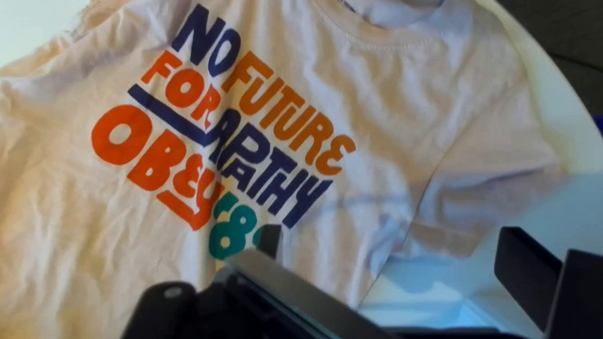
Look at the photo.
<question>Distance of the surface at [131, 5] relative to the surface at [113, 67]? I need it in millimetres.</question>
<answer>Roughly 51 millimetres.</answer>
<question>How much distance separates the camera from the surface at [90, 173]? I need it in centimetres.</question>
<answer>Roughly 34.2 centimetres.</answer>
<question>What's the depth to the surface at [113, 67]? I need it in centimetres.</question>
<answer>Roughly 33.6 centimetres.</answer>
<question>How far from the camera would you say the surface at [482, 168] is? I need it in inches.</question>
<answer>Roughly 13.1 inches.</answer>
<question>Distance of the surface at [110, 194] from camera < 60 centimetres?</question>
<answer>Yes.</answer>
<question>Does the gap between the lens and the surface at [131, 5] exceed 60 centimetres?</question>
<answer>No.</answer>
